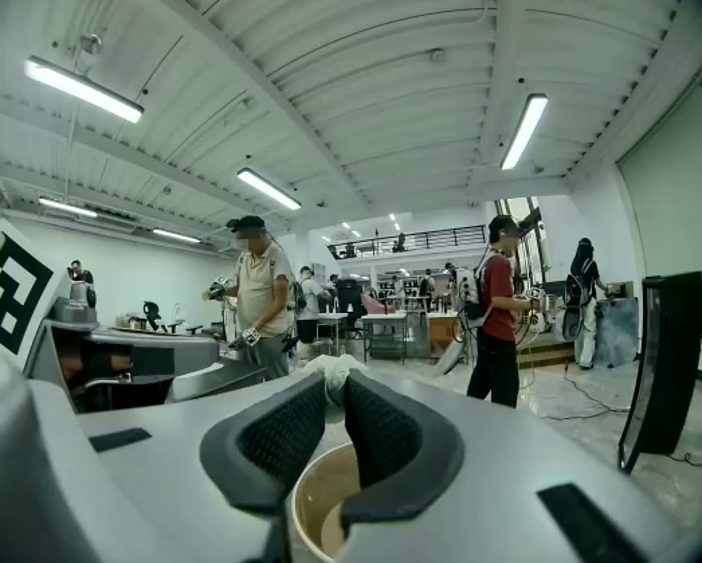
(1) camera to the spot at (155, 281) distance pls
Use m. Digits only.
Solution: 3.61
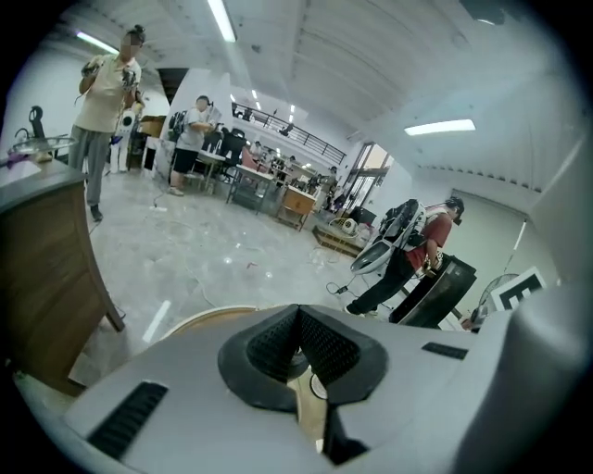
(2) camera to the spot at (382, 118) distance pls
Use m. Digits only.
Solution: 1.93
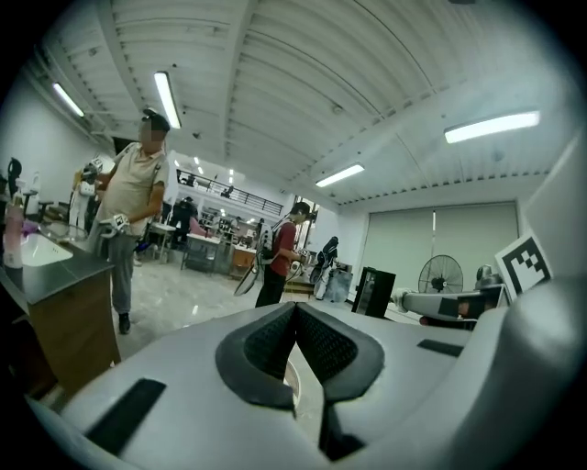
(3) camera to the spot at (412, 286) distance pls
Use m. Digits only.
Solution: 2.33
